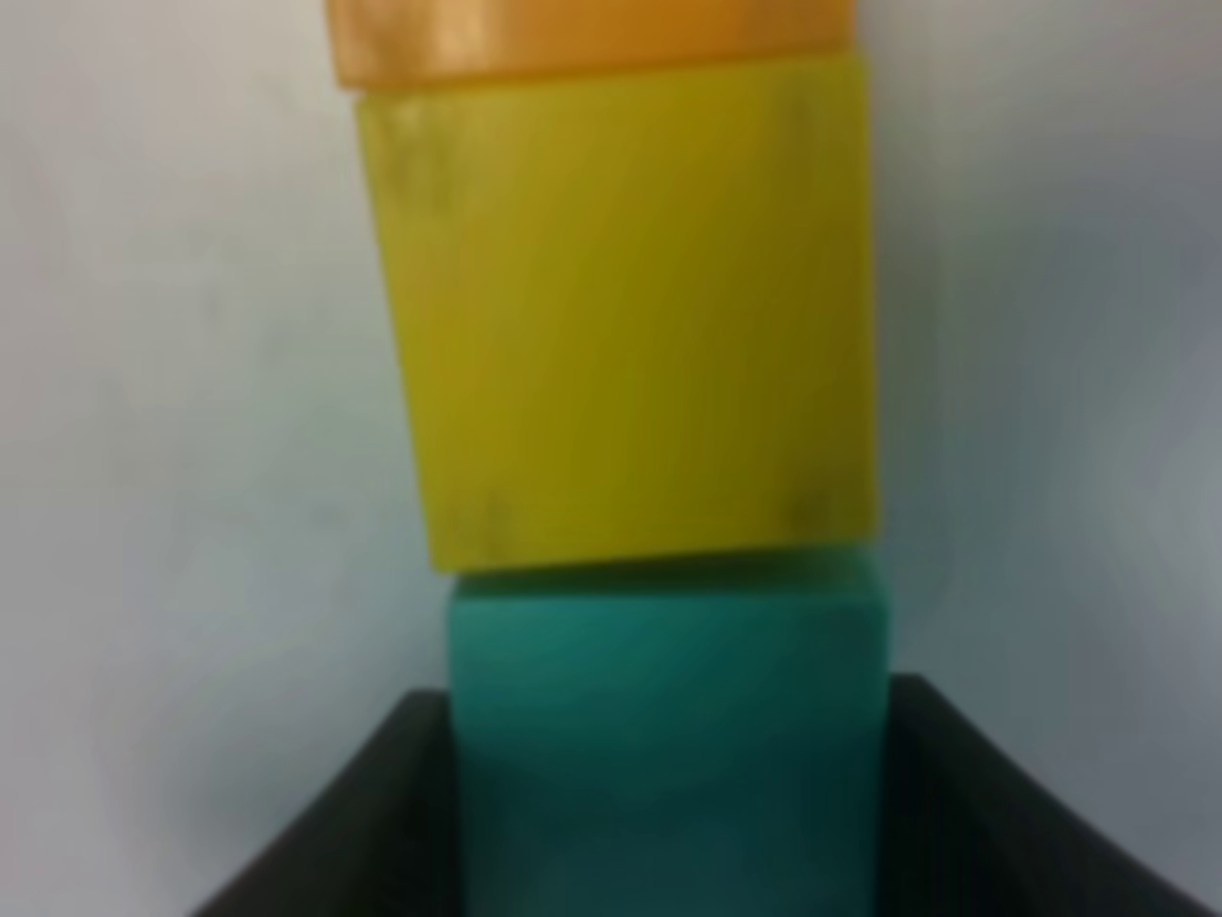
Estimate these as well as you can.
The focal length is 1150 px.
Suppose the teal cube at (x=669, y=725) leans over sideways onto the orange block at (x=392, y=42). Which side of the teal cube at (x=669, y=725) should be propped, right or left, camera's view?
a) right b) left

b

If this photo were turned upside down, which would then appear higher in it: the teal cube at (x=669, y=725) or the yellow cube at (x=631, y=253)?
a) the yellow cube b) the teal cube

b

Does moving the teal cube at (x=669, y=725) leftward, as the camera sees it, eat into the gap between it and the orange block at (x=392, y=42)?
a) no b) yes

b

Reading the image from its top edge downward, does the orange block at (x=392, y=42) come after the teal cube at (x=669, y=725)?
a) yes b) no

b

